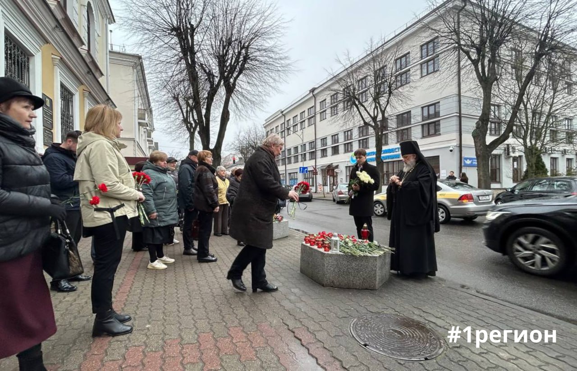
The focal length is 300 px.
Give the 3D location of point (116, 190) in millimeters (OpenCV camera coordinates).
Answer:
(-1421, 41, 2512)

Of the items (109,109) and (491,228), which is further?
(491,228)

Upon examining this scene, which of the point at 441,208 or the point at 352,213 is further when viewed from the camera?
the point at 441,208

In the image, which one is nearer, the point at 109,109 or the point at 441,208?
the point at 109,109

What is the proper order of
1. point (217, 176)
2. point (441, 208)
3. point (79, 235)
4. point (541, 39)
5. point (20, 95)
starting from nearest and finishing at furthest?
point (20, 95), point (79, 235), point (217, 176), point (441, 208), point (541, 39)

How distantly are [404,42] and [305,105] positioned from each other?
22.2m

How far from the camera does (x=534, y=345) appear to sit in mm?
2613

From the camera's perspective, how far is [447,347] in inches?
101

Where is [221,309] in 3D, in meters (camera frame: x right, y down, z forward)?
(-0.71, 1.32, 3.25)

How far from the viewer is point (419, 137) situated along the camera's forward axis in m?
27.7

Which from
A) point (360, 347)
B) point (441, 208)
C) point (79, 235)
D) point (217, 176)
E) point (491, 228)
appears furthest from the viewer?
point (441, 208)

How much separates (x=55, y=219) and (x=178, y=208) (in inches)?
225

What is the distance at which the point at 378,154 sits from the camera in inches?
882

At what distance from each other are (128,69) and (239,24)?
18.0m

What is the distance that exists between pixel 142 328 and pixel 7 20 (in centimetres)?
712

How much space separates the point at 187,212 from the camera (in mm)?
5758

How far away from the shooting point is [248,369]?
7.25 feet

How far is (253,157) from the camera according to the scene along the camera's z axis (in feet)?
11.4

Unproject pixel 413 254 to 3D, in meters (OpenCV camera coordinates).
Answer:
(1.74, 0.97, 4.27)

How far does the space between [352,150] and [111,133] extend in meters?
35.1

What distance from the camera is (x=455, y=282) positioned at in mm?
4332

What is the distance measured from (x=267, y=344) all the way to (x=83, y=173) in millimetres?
2088

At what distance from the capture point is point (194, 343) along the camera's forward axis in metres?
2.53
